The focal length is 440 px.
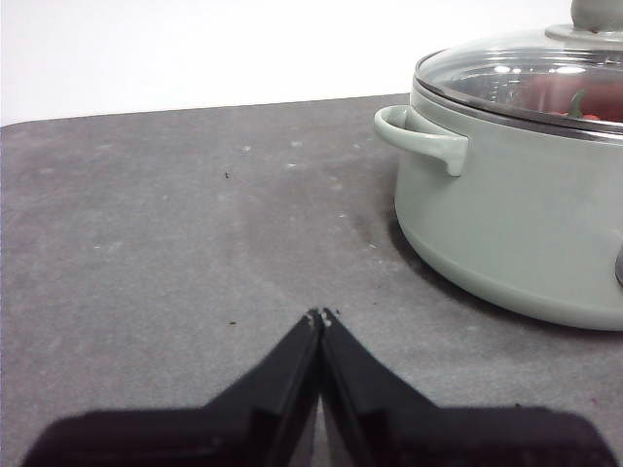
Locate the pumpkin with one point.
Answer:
(572, 94)

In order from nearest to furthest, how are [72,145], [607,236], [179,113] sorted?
1. [607,236]
2. [72,145]
3. [179,113]

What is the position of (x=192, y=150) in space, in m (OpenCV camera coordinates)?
(-0.162, -0.108, 0.570)

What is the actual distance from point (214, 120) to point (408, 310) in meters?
0.484

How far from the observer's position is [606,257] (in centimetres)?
23.4

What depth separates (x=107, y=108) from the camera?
27.46 inches

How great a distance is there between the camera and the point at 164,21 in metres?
0.660

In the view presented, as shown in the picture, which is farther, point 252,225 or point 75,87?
point 75,87

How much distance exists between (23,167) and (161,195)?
0.663 feet

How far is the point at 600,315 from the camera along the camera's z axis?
25.5 centimetres

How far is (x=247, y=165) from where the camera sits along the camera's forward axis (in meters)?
0.527

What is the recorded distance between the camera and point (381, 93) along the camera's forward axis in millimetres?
801

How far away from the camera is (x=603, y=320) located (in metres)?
0.258

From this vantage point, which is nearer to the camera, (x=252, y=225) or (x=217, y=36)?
(x=252, y=225)

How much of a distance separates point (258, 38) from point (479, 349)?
1.983 ft

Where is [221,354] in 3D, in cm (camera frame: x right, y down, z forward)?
(-6.1, 7.6, 27.9)

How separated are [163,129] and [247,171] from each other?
20.5 centimetres

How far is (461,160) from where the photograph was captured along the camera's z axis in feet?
0.853
